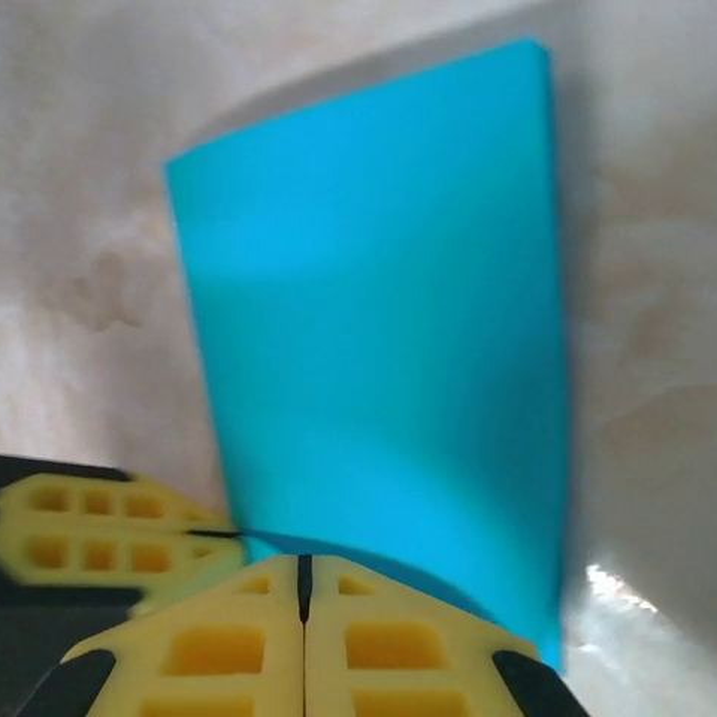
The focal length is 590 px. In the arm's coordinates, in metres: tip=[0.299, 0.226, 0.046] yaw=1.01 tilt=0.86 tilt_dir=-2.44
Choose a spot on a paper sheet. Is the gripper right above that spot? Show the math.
Paper sheet: pixel (378, 330)
Going straight down, the gripper lands at: (424, 524)
Error right in the image ≈ -0.010 m
Error up in the image ≈ 0.036 m
Image right, in the arm's axes = (cos(yaw), sin(yaw)) = (cos(1.01), sin(1.01)) = (0.532, 0.847)
Image up, in the arm's axes = (-sin(yaw), cos(yaw)) = (-0.847, 0.532)
Move = error right × image right + error up × image up = -0.010 × (0.532, 0.847) + 0.036 × (-0.847, 0.532) = (-0.036, 0.011) m
New position = tip + move = (0.299, 0.226) + (-0.036, 0.011) = (0.263, 0.237) m
Distance to move = √((-0.036)² + 0.011²) = 0.038 m
Lined up (within 0.02 m)? 0.038 ≥ 0.02, so no
